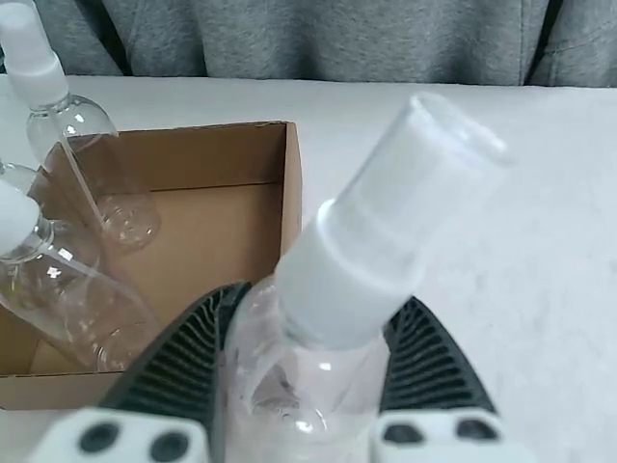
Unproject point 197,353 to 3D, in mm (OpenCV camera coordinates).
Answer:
(-28, 28, 101)

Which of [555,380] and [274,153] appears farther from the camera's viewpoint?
[274,153]

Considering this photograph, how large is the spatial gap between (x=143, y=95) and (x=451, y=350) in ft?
1.345

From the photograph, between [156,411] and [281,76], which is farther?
[281,76]

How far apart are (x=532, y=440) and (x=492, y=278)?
0.287 ft

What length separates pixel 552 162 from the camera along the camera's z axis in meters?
0.315

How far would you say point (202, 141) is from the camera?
0.991ft

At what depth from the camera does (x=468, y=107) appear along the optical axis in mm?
365

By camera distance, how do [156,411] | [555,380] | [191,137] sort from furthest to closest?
[191,137]
[555,380]
[156,411]

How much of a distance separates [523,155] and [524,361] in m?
0.164

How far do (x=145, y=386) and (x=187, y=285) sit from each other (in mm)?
205

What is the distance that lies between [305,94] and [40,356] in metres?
0.289

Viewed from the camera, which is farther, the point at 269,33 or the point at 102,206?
the point at 269,33

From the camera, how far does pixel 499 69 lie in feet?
1.208

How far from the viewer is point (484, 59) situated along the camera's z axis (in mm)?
365

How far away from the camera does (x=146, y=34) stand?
0.418 metres

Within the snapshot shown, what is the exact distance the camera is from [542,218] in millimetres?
282

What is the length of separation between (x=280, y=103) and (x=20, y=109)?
0.260 meters

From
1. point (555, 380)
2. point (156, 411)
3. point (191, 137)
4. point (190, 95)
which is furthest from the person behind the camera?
point (190, 95)

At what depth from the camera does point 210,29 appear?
393mm

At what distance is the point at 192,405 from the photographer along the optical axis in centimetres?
8.7

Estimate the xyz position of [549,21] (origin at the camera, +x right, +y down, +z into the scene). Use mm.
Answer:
(184, -167, 346)

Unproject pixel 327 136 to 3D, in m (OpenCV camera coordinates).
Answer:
(0.008, -0.078, 0.357)
